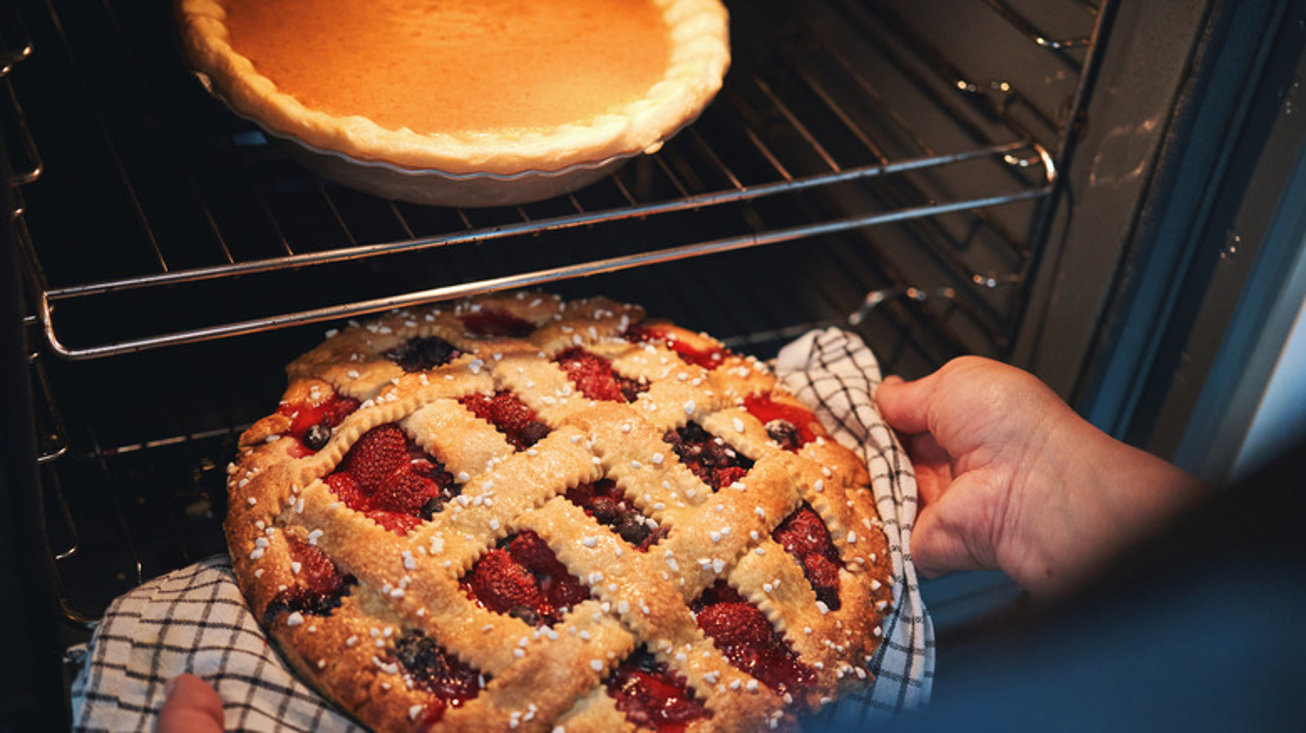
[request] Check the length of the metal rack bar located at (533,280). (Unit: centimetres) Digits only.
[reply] 44.0
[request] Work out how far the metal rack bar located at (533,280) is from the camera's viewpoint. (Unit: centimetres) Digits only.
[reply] 69.0
